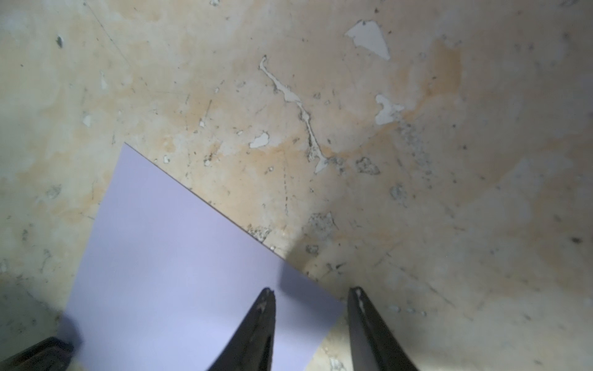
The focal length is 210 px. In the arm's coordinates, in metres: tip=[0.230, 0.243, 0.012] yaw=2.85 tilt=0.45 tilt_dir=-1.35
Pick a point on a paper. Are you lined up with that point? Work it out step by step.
Paper: pixel (177, 257)
Going straight down, the gripper lands at: (310, 290)
Error right in the image ~ -0.078 m
Error up in the image ~ 0.008 m
Image right, in the arm's axes = (cos(yaw), sin(yaw)) = (cos(2.85), sin(2.85)) = (-0.958, 0.287)
Image up, in the arm's axes = (-sin(yaw), cos(yaw)) = (-0.287, -0.958)
Move = error right * image right + error up * image up = -0.078 * (-0.958, 0.287) + 0.008 * (-0.287, -0.958) = (0.072, -0.030) m
New position = tip + move = (0.230, 0.243) + (0.072, -0.030) = (0.302, 0.213) m
Length of the move = sqrt(0.072**2 + (-0.030)**2) = 0.078 m
Lined up (within 0.02 m)? 0.078 >= 0.02, so no
